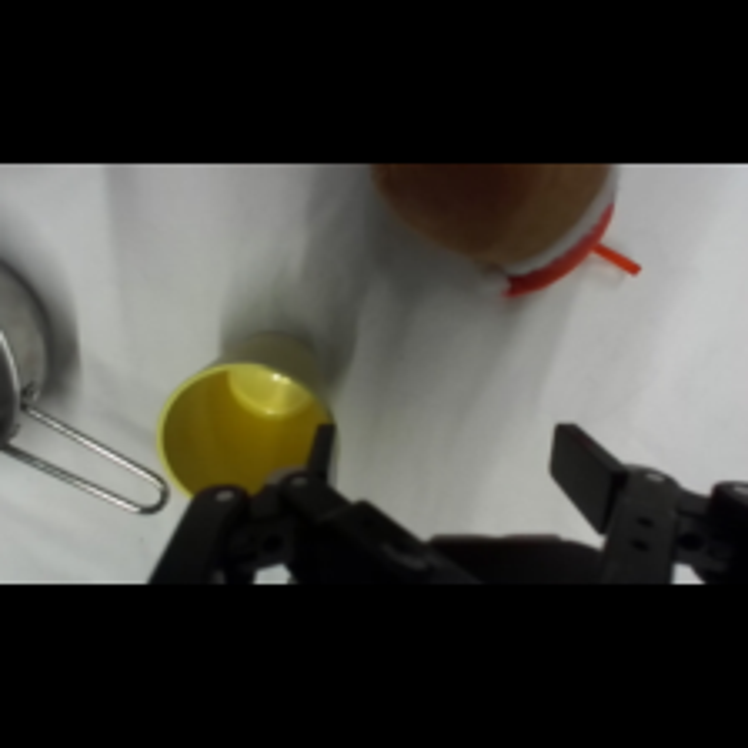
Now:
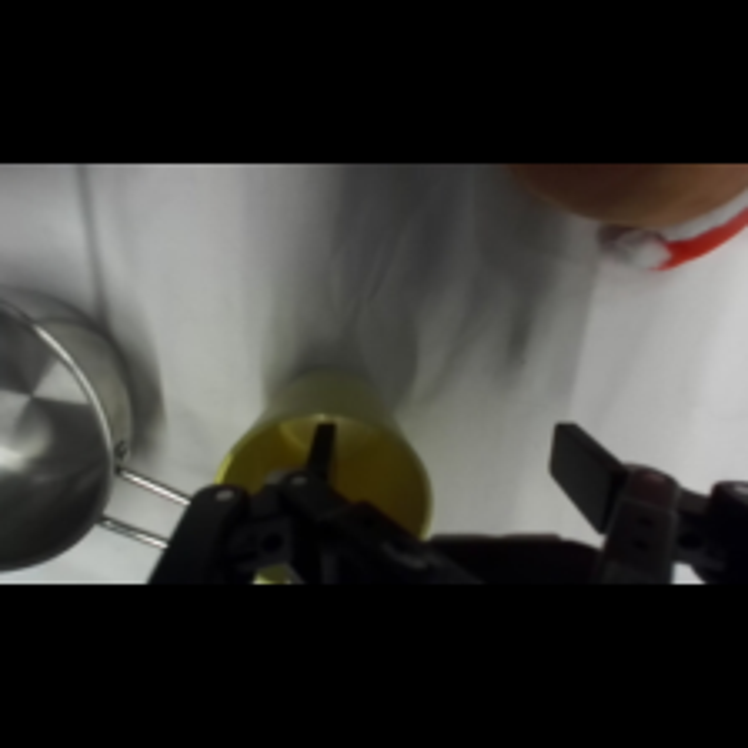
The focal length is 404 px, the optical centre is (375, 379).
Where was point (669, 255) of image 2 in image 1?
[509, 286]
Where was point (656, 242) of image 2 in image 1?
[498, 274]
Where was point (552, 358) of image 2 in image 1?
[426, 357]
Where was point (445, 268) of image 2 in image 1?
[340, 269]
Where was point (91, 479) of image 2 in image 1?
[4, 414]
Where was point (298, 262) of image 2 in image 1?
[211, 245]
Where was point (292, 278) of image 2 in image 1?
[204, 259]
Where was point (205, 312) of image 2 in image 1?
[123, 278]
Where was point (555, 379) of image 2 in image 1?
[428, 375]
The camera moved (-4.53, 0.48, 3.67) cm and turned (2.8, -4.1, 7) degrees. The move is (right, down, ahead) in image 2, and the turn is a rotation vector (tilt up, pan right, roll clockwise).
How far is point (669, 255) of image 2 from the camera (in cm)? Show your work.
In image 1: (509, 286)
Lens distortion: small
Corrected for the turn = (509, 286) rotated by (-2.8, 4.1, -7) degrees = (529, 287)
Shift in x = 529 - 669 = -140 px
Pixels from centre = 529 - 375 = 154 px
Depth = (focal length × move right - pixels from centre × move ahead) / shift = (404 × (-4.53) - 154 × 3.67) / (-140) = (-1830.12 - 565.18) / (-140) = -2395.3 / (-140) = 17.1 cm
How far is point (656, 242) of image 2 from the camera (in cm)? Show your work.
In image 1: (498, 274)
Lens distortion: small
Corrected for the turn = (498, 274) rotated by (-2.8, 4.1, -7) degrees = (516, 277)
Shift in x = 516 - 656 = -140 px
Pixels from centre = 516 - 375 = 141 px
Depth = (focal length × move right - pixels from centre × move ahead) / shift = (404 × (-4.53) - 141 × 3.67) / (-140) = (-1830.12 - 517.47) / (-140) = -2347.59 / (-140) = 16.8 cm
